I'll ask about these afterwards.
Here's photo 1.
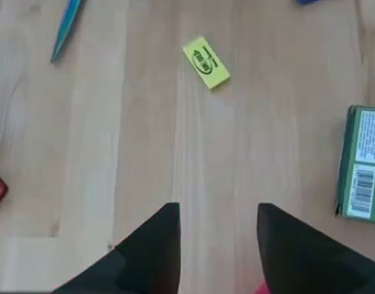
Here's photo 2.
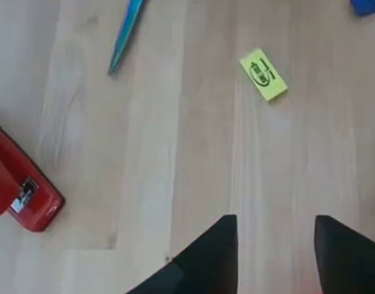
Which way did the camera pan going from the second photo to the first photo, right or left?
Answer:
Right.
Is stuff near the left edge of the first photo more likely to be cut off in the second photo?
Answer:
No.
